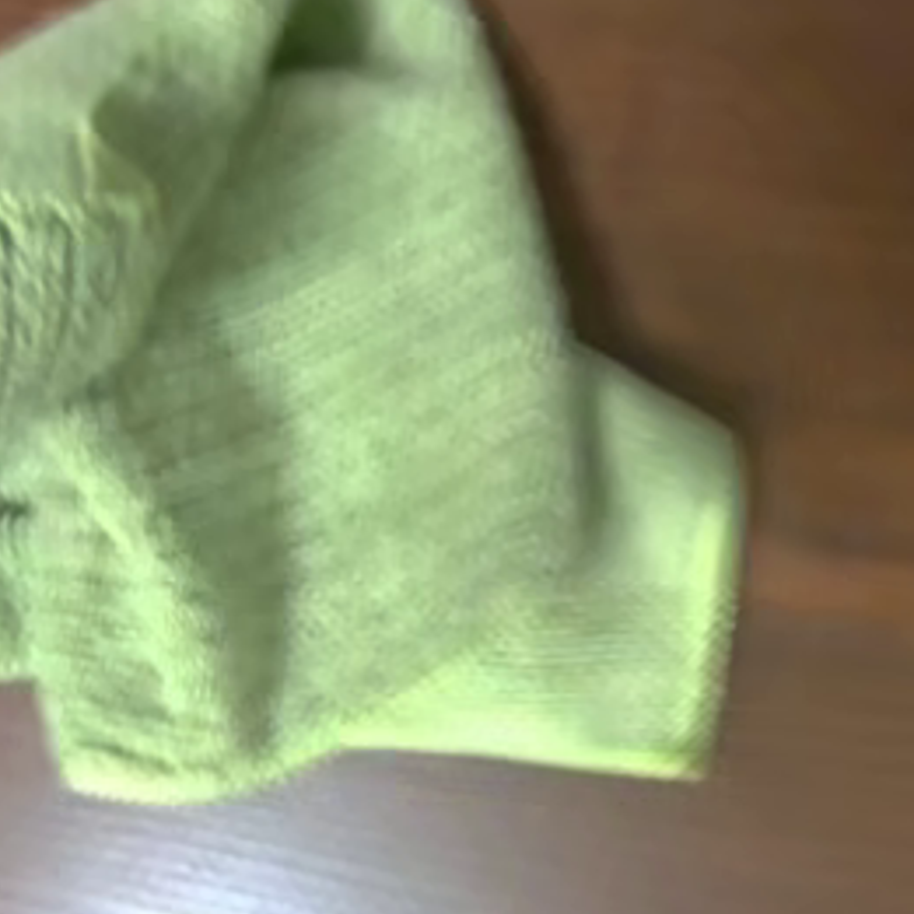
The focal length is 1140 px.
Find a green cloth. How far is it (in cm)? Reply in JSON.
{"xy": [106, 411], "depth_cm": 19.3}
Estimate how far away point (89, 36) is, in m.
0.204
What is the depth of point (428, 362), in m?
0.209
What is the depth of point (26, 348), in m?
0.178
